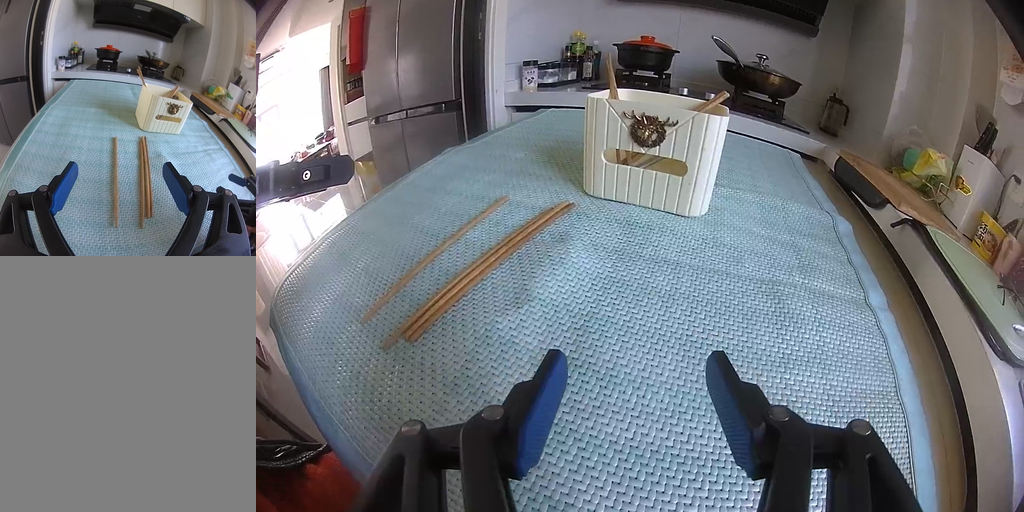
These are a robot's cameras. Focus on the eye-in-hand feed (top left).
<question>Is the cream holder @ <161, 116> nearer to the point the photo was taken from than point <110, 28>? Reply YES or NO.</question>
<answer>YES</answer>
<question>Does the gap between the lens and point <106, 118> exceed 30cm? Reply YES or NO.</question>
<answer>YES</answer>
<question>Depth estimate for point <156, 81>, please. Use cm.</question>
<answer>Depth: 86.5cm.</answer>
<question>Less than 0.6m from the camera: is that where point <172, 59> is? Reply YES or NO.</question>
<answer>NO</answer>
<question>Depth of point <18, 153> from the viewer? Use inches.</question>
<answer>8.1in from the camera.</answer>
